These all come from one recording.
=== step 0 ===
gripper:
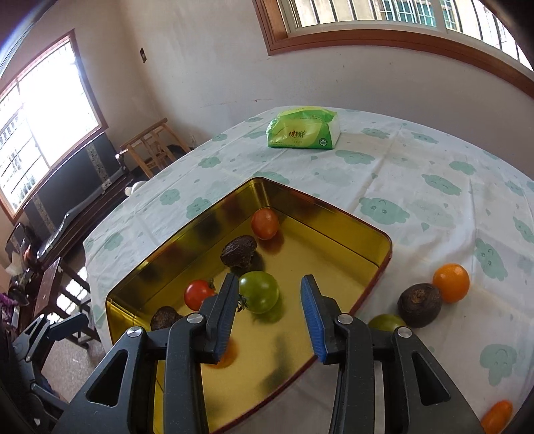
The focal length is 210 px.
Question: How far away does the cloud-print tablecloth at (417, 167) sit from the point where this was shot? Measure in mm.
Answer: approximately 264 mm

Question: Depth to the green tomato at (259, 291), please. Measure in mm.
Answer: approximately 159 mm

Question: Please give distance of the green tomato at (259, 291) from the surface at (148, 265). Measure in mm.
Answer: approximately 127 mm

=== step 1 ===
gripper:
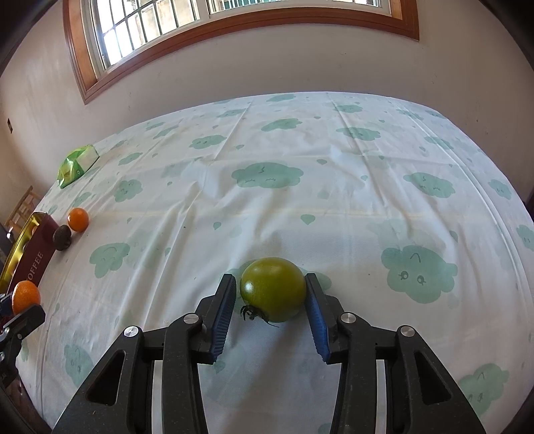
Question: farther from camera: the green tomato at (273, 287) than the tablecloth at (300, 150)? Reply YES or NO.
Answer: NO

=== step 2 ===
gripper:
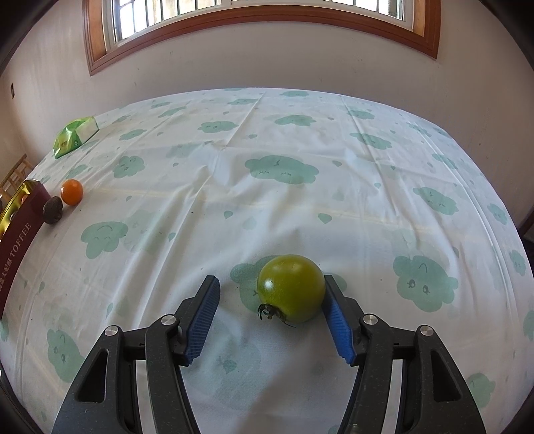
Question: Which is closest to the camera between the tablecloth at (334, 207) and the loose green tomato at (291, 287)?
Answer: the loose green tomato

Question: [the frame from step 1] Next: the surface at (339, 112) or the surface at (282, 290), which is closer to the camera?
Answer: the surface at (282, 290)

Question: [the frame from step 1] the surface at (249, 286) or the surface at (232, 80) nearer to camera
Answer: the surface at (249, 286)

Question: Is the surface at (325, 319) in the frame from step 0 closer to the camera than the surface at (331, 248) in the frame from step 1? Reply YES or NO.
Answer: YES

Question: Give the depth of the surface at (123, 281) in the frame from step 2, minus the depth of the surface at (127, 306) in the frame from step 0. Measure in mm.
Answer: -62 mm

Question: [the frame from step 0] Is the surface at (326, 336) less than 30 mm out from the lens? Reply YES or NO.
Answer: NO

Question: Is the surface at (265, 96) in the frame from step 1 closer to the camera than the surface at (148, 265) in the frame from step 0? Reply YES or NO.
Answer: NO

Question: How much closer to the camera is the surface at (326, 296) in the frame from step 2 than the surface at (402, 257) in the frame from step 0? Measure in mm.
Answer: 70 mm

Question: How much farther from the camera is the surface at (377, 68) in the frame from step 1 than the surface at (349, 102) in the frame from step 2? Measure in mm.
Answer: 95 mm

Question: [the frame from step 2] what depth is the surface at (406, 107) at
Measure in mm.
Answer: approximately 532 mm

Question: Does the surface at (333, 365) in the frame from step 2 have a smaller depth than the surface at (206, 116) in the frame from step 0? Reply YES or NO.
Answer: YES

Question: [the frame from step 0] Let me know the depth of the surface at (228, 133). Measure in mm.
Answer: approximately 549 mm

